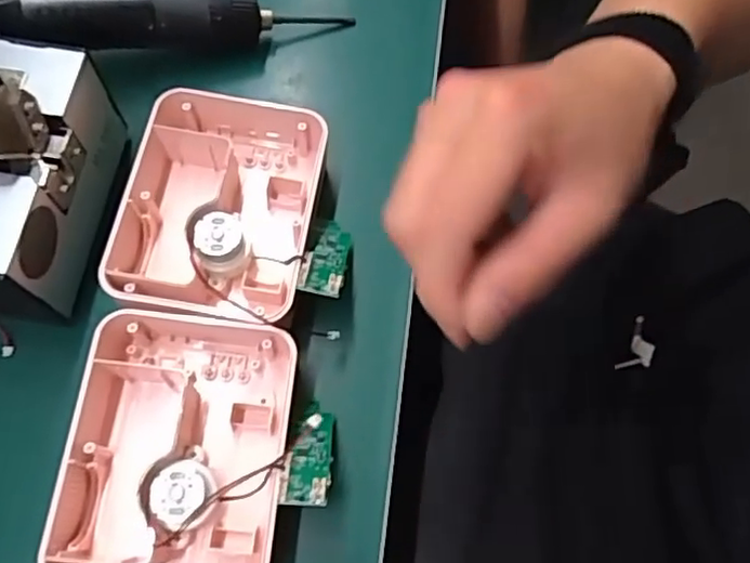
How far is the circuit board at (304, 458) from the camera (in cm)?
32.8
